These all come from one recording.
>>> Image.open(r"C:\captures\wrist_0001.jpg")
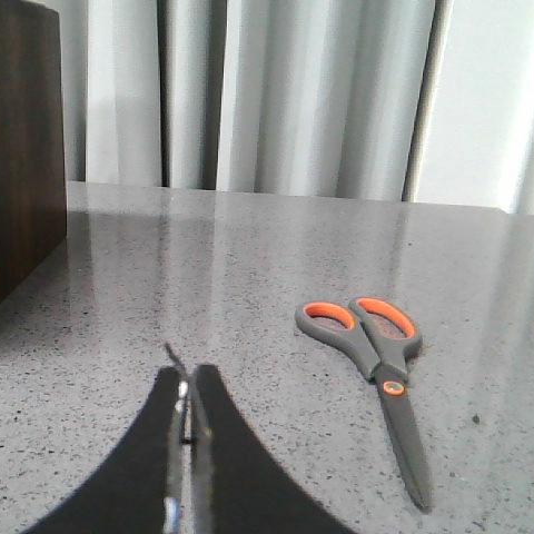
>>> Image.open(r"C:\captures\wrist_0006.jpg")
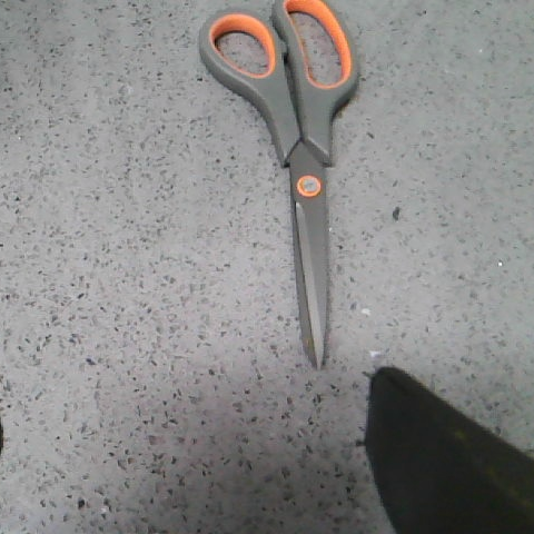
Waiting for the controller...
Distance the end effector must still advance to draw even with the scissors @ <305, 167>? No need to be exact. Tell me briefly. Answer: Looks like 150 millimetres.
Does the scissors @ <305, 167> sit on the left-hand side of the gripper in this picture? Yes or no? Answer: no
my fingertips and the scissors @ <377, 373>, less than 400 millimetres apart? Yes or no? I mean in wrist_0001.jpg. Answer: yes
